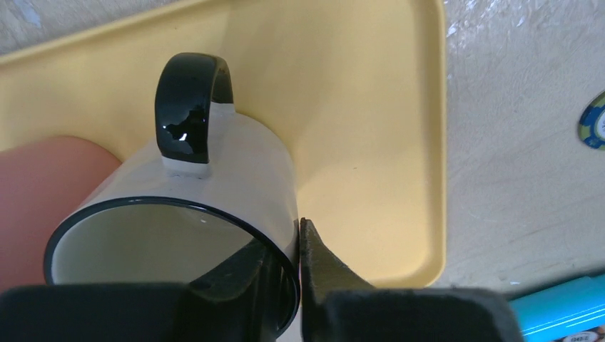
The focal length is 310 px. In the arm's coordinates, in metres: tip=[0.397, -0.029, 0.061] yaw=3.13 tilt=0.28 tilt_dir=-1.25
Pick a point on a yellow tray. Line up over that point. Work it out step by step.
Yellow tray: pixel (337, 62)
Spot straight below the gripper: (299, 177)
Offset right in the image ~ 0.017 m
Offset up in the image ~ 0.066 m
Image right, in the arm's axes = (cos(yaw), sin(yaw)) = (cos(3.13), sin(3.13)) = (-1.000, 0.012)
Image up, in the arm's axes = (-sin(yaw), cos(yaw)) = (-0.012, -1.000)
Move = offset right * image right + offset up * image up = 0.017 * (-1.000, 0.012) + 0.066 * (-0.012, -1.000) = (-0.018, -0.066) m
Target = tip + move = (0.397, -0.029) + (-0.018, -0.066) = (0.379, -0.095) m
Distance to move = sqrt((-0.018)**2 + (-0.066)**2) = 0.068 m
Lined up to begin with (within 0.02 m)? 0.068 >= 0.02, so no
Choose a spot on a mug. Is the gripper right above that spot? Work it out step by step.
Mug: pixel (196, 199)
Spot straight below the gripper: (299, 177)
Offset right in the image ~ -0.024 m
Offset up in the image ~ 0.043 m, after correcting for the viewing angle (in raw pixels, the point is below the landing spot)
Image right, in the arm's axes = (cos(yaw), sin(yaw)) = (cos(3.13), sin(3.13)) = (-1.000, 0.012)
Image up, in the arm's axes = (-sin(yaw), cos(yaw)) = (-0.012, -1.000)
Move = offset right * image right + offset up * image up = -0.024 * (-1.000, 0.012) + 0.043 * (-0.012, -1.000) = (0.023, -0.043) m
Target = tip + move = (0.397, -0.029) + (0.023, -0.043) = (0.420, -0.072) m
Distance to move = sqrt(0.023**2 + (-0.043)**2) = 0.049 m
Lined up (within 0.02 m)? 0.049 >= 0.02, so no
